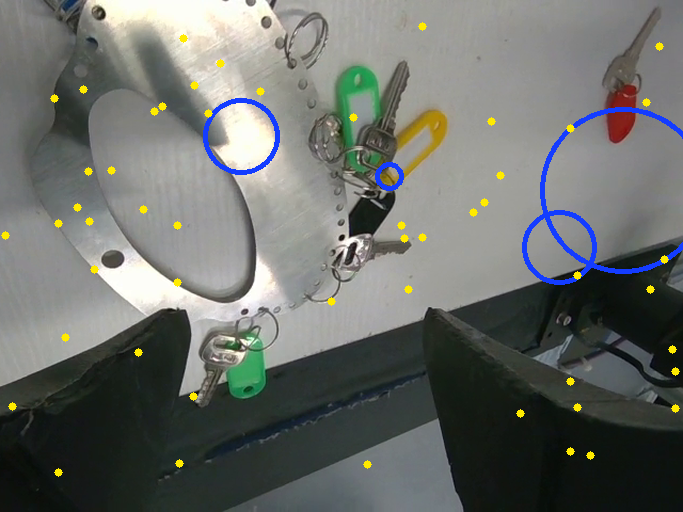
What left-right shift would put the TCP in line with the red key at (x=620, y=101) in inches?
Right by 8.2 in
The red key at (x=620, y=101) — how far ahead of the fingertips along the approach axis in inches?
7.7 in
